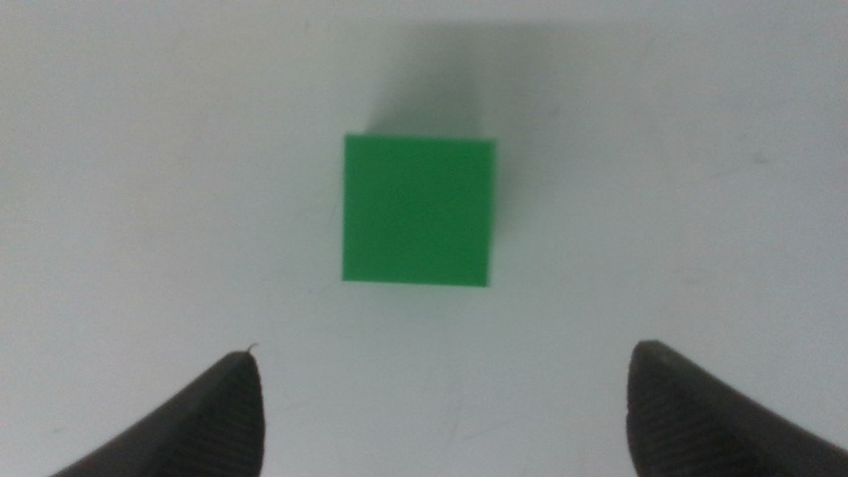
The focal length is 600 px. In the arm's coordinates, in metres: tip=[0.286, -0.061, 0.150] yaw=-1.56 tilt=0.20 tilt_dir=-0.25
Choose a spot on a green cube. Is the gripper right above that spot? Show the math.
Green cube: at (419, 179)
Spot straight below the gripper: (423, 290)
Error right in the image ~ -0.001 m
Error up in the image ~ 0.037 m
Image right, in the arm's axes = (cos(yaw), sin(yaw)) = (cos(-1.56), sin(-1.56)) = (0.011, -1.000)
Image up, in the arm's axes = (-sin(yaw), cos(yaw)) = (1.000, 0.011)
Move = error right * image right + error up * image up = -0.001 * (0.011, -1.000) + 0.037 * (1.000, 0.011) = (0.037, 0.001) m
New position = tip + move = (0.286, -0.061) + (0.037, 0.001) = (0.323, -0.060) m
Distance to move = sqrt(0.037**2 + 0.001**2) = 0.037 m
Lined up (within 0.02 m)? 0.037 >= 0.02, so no
